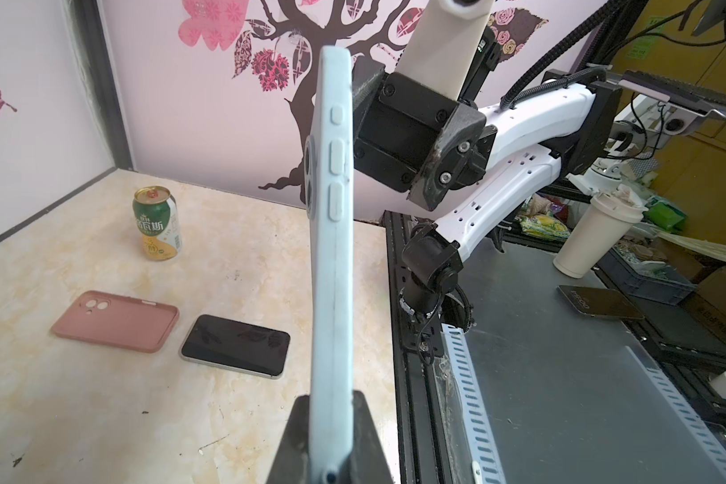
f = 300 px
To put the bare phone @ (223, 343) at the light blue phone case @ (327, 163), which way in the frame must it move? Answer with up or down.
up

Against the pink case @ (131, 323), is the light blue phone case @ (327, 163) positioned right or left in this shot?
right

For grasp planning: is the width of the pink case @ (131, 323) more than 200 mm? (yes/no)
No

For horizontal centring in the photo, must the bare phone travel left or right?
right

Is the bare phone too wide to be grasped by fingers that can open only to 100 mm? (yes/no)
No

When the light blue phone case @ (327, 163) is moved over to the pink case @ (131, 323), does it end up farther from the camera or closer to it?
farther

